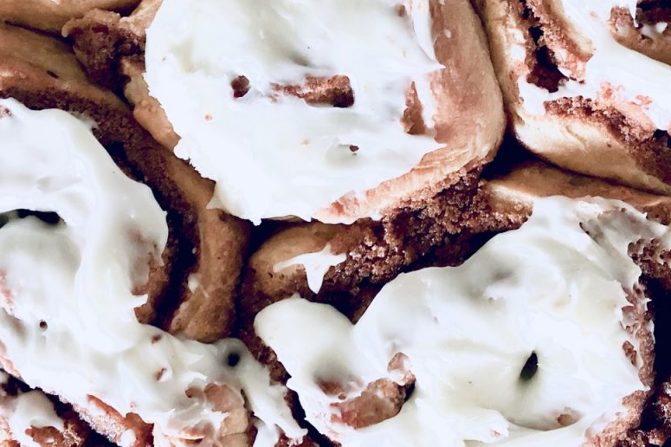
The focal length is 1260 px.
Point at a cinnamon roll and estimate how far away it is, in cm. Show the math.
Position in the image: (316, 51)
Edge pixels: (136, 105), (469, 5)
Apparent size = sqrt((469 - 136)^2 + (105 - 5)^2) = 348 px
Physical size: about 7.7 cm
Depth = focal length * physical size / apparent size = 1260 * 7.7 / 348 = 27.9 cm
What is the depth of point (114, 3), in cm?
30.2
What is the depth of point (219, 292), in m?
0.297
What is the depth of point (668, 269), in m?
0.285
